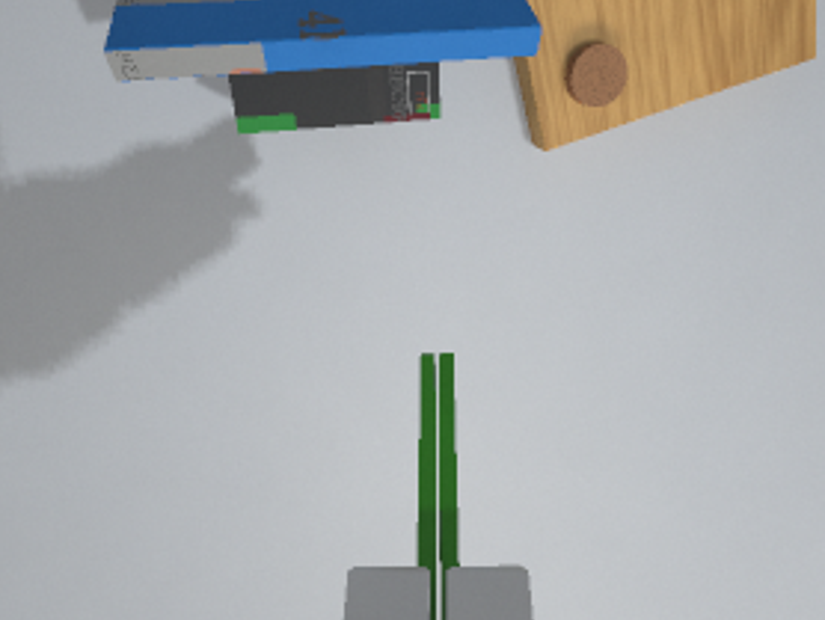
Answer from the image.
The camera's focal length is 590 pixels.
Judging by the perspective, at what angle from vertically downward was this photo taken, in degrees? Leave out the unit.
27

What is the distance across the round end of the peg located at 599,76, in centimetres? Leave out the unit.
2.6

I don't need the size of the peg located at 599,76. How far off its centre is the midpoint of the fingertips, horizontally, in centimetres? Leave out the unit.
11.4

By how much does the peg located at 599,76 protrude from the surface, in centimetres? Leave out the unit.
0.8

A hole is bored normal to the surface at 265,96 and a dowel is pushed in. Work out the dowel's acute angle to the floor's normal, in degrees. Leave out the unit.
0

